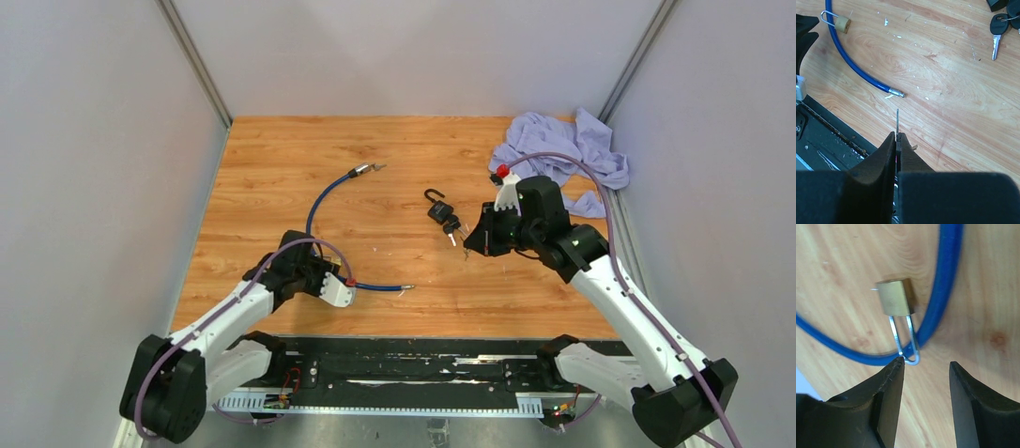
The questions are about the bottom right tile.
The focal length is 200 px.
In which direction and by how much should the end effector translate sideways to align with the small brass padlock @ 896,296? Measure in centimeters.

2.1 cm left.

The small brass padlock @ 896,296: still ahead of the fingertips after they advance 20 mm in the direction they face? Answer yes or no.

Yes.

